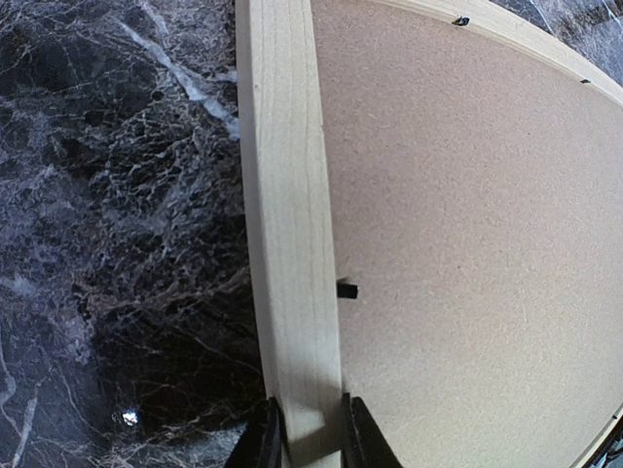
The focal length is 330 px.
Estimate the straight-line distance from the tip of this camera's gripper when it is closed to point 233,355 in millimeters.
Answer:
31

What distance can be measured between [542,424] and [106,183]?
0.809 ft

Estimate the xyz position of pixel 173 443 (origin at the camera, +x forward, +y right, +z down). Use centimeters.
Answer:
(9.6, -4.6, 7.3)

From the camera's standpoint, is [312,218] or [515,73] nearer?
[312,218]

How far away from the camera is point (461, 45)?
0.385 ft

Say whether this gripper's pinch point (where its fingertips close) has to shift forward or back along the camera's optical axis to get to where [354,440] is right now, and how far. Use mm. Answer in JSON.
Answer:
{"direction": "back", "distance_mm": 24}

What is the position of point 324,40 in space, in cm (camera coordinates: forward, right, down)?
(9.8, 0.7, -6.5)

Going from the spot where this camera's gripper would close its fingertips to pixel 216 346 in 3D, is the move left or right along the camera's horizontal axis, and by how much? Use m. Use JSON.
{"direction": "left", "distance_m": 0.030}

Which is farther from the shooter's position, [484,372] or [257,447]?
[484,372]

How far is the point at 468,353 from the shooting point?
117 millimetres

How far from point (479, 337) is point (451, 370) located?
0.060ft

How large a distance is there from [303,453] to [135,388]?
5.7 centimetres

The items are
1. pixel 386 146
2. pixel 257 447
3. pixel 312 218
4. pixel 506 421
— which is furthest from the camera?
pixel 506 421

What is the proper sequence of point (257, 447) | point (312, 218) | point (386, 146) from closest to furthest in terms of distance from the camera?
point (257, 447) < point (312, 218) < point (386, 146)

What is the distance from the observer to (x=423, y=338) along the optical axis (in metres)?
0.110

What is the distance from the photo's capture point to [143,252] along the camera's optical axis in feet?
0.304

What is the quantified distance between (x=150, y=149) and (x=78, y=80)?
0.036 meters

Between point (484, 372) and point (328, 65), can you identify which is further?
point (484, 372)

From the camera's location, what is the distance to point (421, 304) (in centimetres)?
11.0

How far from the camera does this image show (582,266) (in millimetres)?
148

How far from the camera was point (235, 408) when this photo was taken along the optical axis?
0.339 ft

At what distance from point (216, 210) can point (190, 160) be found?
1.7 centimetres

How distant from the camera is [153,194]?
93 millimetres

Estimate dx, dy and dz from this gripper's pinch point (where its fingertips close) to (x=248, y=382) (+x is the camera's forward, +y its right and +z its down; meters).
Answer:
(0.012, -0.021, -0.004)

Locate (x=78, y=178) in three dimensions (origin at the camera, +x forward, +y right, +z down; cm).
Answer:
(8.5, -6.8, -1.7)

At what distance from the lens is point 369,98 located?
10.3cm

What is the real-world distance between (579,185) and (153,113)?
21.6 centimetres
